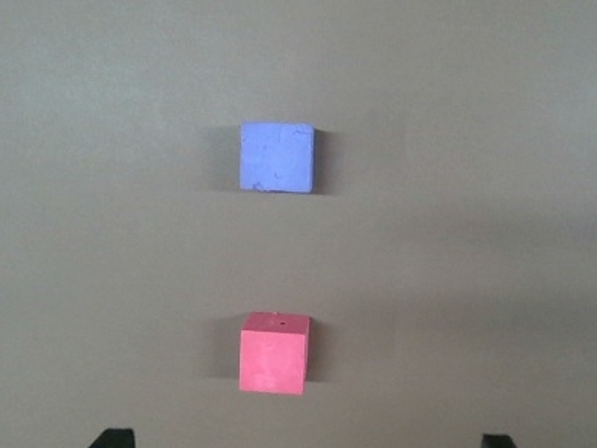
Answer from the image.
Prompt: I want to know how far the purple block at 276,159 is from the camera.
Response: Approximately 51.7 centimeters.

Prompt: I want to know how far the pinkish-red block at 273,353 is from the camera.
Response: Approximately 53.8 centimeters.

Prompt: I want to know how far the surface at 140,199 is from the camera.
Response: Approximately 58.8 centimeters.

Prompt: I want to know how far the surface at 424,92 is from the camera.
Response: Approximately 55.6 centimeters.

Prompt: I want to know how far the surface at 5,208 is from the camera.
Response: Approximately 59.9 centimeters.

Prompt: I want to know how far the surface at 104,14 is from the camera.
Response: Approximately 56.8 centimeters.

